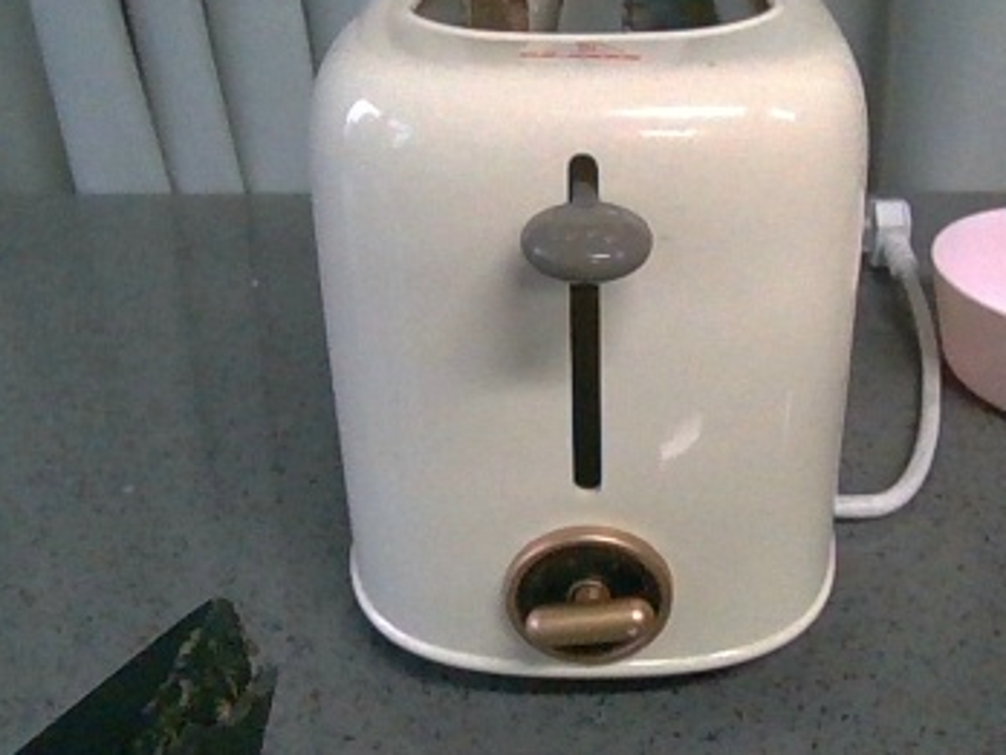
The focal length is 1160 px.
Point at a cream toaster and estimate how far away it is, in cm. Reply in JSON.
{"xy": [588, 227], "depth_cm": 20.8}
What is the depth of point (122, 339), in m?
0.476
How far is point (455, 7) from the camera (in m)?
0.294
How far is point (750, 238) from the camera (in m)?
0.235
